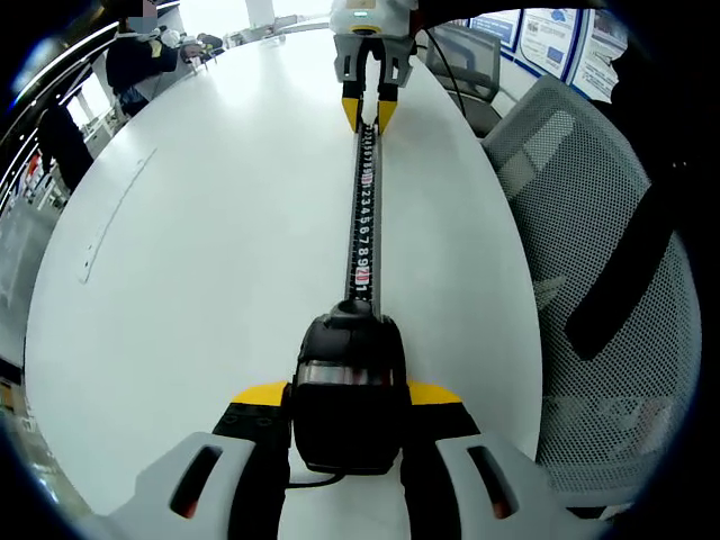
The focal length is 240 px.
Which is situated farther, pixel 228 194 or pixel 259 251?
pixel 228 194

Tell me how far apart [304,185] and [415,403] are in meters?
0.21

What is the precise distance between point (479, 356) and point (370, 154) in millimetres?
218

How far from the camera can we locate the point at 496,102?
112.1 cm

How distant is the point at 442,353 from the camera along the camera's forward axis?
6.12 inches

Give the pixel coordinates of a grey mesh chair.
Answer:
(561,226)

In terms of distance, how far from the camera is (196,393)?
0.465 feet

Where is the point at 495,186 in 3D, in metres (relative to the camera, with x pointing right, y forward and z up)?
(0.161, 0.225, 0.101)

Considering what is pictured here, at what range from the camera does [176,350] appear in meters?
0.16

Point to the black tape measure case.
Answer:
[350,388]

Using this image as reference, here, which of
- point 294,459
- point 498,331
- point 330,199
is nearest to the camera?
point 294,459

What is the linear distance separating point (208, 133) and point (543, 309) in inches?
20.94

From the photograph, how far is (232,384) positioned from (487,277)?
22.1 cm

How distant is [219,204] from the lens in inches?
8.68

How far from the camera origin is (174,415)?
131 mm

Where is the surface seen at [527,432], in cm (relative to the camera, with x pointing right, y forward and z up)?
(14.1, 12.3, -13.0)

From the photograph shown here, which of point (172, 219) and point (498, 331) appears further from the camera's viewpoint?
point (172, 219)

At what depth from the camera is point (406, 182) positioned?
0.22 m

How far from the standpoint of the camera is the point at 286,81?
376 millimetres
